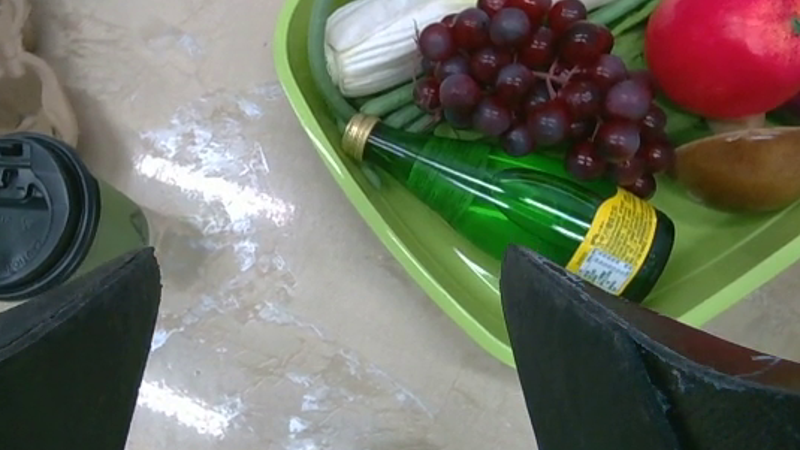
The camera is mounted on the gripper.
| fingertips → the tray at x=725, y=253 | 274 millimeters |
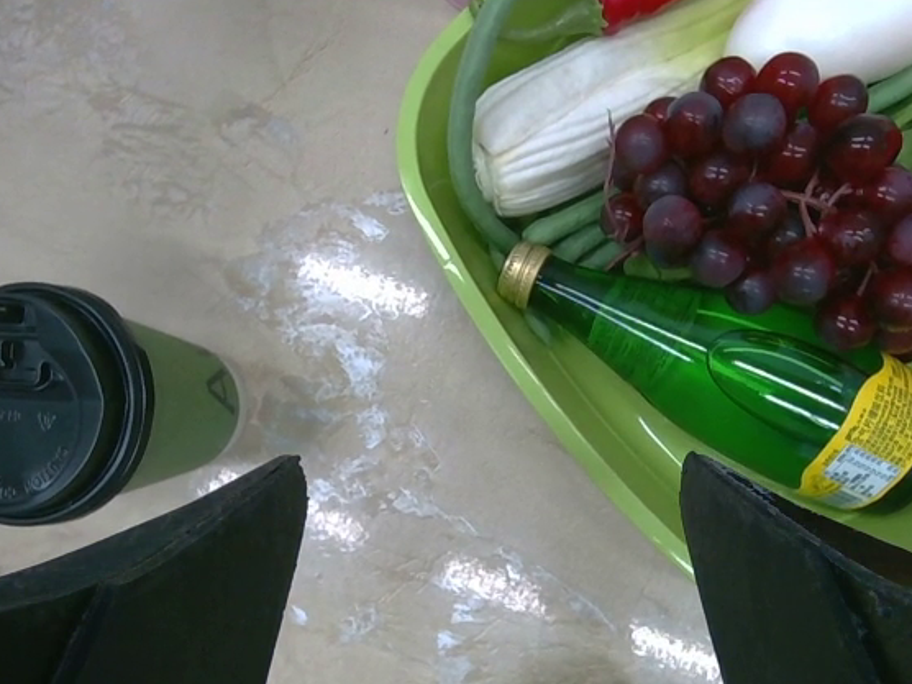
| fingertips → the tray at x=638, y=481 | 125 millimeters |
